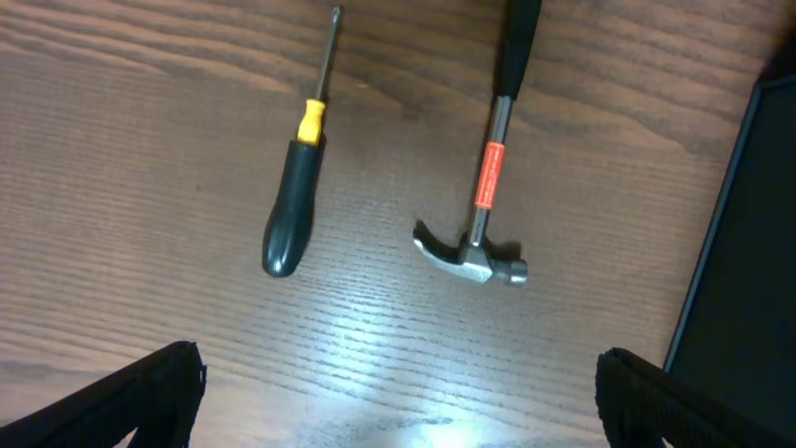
1. Would it be a mistake to describe the hammer at (468, 261) as being to the left of the screwdriver at (289, 228) in this photo?
Yes.
2. Suppose the screwdriver at (289, 228) gets packed so it sits right over the hammer at (468, 261). In the photo, does the screwdriver at (289, 228) move right or left?
Right.
